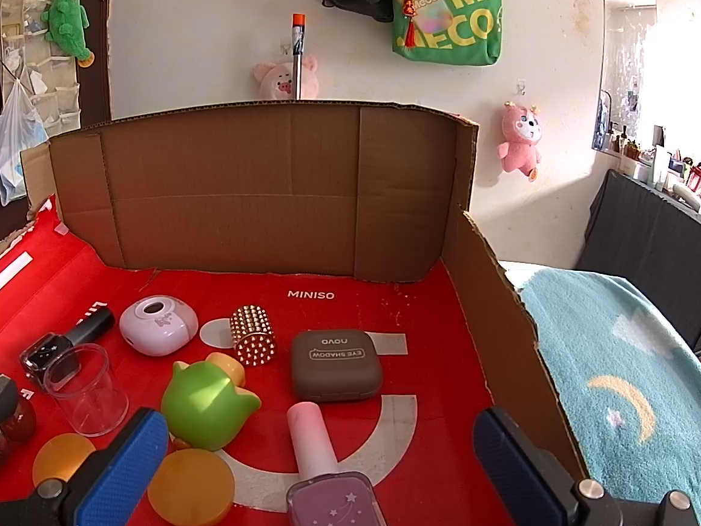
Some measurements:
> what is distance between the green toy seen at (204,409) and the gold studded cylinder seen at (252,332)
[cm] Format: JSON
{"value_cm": 6.9}
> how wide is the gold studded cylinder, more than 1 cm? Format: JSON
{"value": true}
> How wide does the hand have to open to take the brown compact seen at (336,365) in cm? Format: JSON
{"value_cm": 4.7}
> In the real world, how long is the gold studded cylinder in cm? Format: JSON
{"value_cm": 3.7}
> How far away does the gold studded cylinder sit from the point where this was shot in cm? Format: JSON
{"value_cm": 21.3}
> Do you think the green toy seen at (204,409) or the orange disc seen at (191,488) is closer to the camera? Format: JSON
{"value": "orange disc"}
